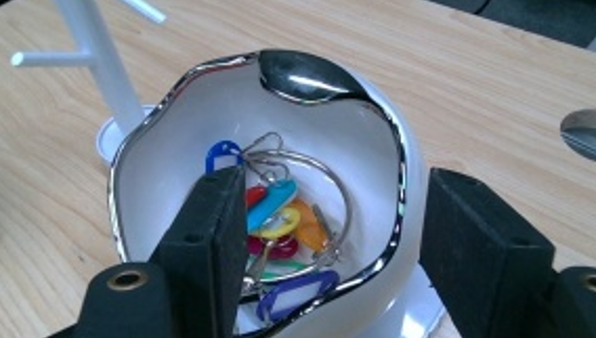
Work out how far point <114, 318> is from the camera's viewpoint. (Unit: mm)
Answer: I'd estimate 61 mm.
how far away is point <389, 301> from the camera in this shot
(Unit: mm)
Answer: Around 175 mm.
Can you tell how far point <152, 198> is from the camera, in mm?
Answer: Point <152, 198> sits about 217 mm away.
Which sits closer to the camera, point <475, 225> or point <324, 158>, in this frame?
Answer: It looks like point <475, 225> is nearer.
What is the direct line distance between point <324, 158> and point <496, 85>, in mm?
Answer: It comes to 167 mm.
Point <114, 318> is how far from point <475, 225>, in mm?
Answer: The distance is about 61 mm.
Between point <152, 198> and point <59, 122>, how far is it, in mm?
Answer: Just about 187 mm.
